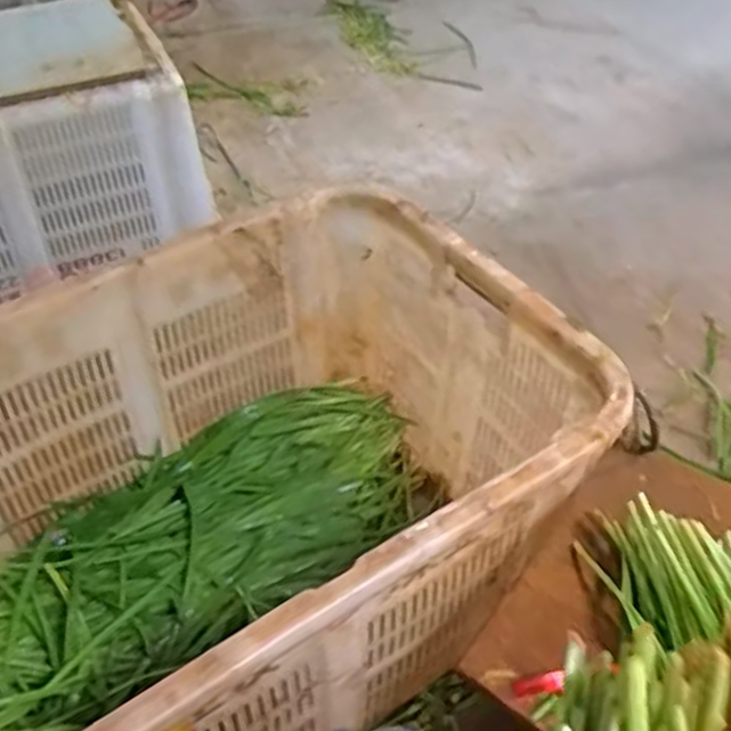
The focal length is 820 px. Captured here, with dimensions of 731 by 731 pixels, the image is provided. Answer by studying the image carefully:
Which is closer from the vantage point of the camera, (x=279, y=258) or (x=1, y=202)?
(x=279, y=258)

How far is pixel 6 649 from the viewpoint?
33.35 inches

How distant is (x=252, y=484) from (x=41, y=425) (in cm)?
26.3

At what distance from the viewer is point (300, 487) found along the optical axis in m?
1.037

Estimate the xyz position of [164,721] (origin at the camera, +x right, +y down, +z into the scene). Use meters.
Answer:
(-0.129, 0.225, 0.534)

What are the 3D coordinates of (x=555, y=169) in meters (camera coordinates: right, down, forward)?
(0.385, -0.401, 1.646)

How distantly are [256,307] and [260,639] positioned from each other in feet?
1.710

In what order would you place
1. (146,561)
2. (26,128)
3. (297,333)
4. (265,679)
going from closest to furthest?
(265,679) → (146,561) → (297,333) → (26,128)

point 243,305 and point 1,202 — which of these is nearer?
point 243,305

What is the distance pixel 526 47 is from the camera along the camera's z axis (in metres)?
2.140

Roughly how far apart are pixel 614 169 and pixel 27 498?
1234 millimetres

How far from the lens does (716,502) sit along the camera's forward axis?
2.542ft

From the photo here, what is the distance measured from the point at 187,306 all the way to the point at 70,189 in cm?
47.8

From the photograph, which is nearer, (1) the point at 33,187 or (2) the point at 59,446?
(2) the point at 59,446

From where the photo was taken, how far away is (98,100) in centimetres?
121.4

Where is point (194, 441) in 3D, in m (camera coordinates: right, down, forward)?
(-0.223, 0.097, 1.062)

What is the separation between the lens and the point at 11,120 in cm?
118.8

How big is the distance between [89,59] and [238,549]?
31.19 inches

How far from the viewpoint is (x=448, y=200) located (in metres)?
1.605

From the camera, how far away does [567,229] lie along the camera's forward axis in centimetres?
153.1

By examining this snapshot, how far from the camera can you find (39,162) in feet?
4.054

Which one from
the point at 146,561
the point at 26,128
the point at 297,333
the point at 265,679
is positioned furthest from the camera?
the point at 26,128

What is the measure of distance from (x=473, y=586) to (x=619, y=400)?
8.40 inches
